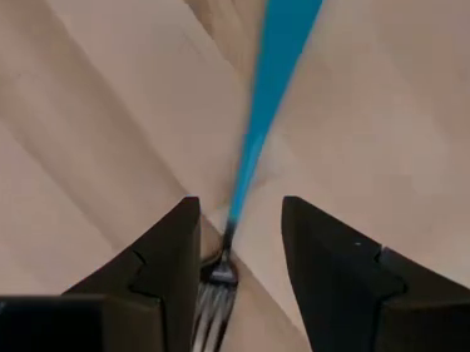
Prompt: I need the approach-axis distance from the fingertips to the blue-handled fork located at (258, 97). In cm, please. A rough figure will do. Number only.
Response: 5

